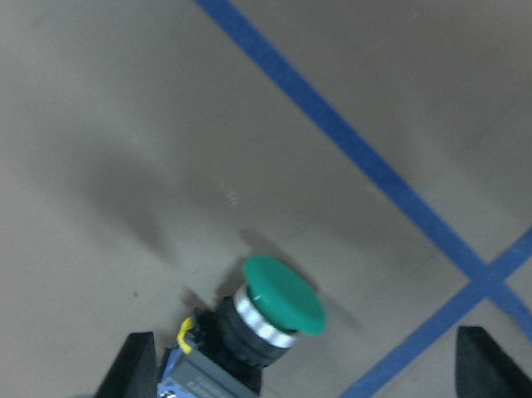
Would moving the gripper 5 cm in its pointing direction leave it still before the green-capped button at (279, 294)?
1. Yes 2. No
2
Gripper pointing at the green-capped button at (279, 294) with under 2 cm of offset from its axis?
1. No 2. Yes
2
